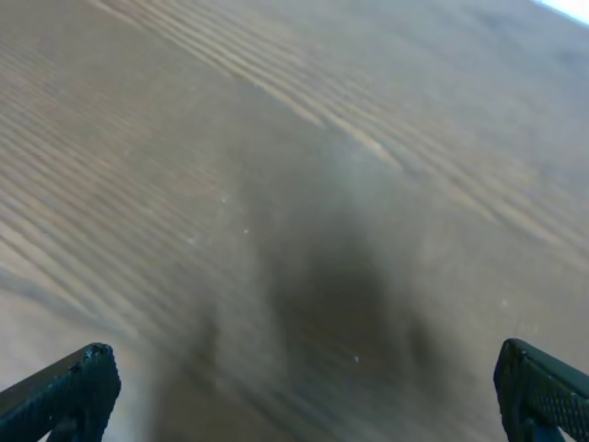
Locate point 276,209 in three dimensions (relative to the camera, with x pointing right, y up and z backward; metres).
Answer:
(-0.011, 0.007, -0.236)

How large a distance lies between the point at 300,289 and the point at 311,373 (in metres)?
0.043

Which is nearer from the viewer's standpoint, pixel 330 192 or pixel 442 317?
pixel 442 317

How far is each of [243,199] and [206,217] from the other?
0.081ft

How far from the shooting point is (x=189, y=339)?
18.9 cm

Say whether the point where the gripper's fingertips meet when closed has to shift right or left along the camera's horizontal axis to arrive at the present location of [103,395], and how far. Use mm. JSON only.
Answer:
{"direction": "left", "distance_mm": 45}

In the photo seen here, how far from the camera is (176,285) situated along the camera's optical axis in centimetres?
20.2

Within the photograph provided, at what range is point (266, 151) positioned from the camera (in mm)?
258

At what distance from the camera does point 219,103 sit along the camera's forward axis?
10.69 inches

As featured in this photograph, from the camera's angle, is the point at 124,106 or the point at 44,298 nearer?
the point at 44,298

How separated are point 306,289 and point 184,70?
7.04 inches

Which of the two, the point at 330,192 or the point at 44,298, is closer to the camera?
the point at 44,298

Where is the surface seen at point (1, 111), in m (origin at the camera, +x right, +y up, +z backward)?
(-0.173, 0.065, -0.235)

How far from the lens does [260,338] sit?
0.643 ft

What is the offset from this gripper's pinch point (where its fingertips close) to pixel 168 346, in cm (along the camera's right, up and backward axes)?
(-5.9, -2.5, -9.1)

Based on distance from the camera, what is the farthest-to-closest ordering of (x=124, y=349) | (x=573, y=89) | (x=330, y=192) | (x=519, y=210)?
(x=573, y=89) → (x=519, y=210) → (x=330, y=192) → (x=124, y=349)

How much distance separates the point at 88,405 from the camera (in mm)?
88

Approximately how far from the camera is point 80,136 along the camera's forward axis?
23.7 cm

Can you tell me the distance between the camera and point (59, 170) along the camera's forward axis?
0.222 meters

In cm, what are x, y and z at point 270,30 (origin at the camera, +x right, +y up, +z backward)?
(-2.0, 15.6, -32.5)

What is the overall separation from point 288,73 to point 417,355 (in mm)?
216

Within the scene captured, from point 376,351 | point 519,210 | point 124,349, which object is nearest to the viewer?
point 124,349

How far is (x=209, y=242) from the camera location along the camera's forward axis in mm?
217

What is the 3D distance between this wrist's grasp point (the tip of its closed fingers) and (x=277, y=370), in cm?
10.2

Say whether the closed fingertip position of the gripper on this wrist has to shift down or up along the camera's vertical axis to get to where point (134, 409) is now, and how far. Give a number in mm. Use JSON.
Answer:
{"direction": "down", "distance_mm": 47}

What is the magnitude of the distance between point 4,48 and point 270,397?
27.6 cm

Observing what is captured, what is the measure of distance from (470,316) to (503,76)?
24.4cm
